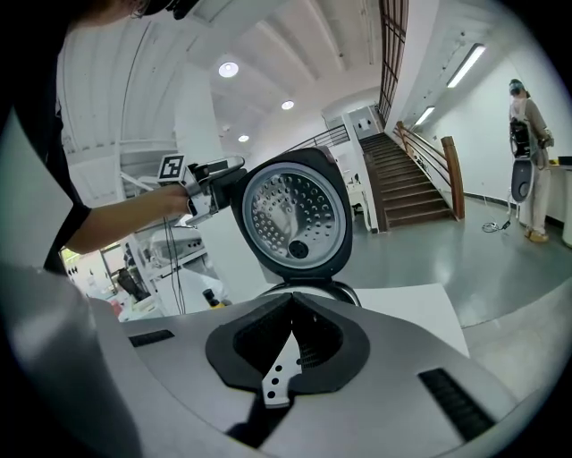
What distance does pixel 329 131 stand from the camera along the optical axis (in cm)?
539.5

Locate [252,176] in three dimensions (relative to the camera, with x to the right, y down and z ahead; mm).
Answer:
(-82, -105, 259)

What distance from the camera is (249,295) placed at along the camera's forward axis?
0.907 metres

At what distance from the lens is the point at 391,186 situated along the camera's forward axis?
8.172 feet

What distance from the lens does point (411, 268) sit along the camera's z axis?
106.5 cm

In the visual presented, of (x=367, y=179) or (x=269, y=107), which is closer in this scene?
(x=367, y=179)

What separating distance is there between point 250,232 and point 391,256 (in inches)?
67.11

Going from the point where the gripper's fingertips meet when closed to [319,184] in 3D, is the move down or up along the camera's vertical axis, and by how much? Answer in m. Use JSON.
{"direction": "up", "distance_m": 0.126}

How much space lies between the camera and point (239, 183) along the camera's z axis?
275 mm

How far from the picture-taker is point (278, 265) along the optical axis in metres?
0.330

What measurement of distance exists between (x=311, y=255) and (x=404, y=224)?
2476mm

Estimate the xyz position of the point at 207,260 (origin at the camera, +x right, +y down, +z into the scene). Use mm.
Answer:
(-2528, 971, 3581)

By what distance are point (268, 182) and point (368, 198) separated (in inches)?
87.13

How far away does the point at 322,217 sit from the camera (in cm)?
24.8

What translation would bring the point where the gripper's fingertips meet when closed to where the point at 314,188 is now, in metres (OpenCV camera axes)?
(0.045, -0.123, 0.123)

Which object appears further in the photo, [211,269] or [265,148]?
[265,148]

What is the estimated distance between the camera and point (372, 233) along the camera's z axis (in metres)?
2.172

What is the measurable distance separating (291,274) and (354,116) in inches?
325.56

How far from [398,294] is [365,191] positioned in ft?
6.639

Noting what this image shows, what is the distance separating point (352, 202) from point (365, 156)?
82.3cm

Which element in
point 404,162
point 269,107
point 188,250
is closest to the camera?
point 188,250

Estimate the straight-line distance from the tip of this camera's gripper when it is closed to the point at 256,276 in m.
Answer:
0.950

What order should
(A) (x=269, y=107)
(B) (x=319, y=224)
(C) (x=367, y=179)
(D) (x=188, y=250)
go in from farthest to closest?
(A) (x=269, y=107) → (C) (x=367, y=179) → (D) (x=188, y=250) → (B) (x=319, y=224)

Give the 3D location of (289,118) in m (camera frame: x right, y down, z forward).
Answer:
(-0.183, -5.580, 5.769)

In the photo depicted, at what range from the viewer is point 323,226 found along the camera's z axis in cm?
25.5

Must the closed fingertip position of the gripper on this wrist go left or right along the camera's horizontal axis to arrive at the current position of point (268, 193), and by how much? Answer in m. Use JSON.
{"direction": "left", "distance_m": 0.043}

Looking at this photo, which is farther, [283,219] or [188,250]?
[188,250]
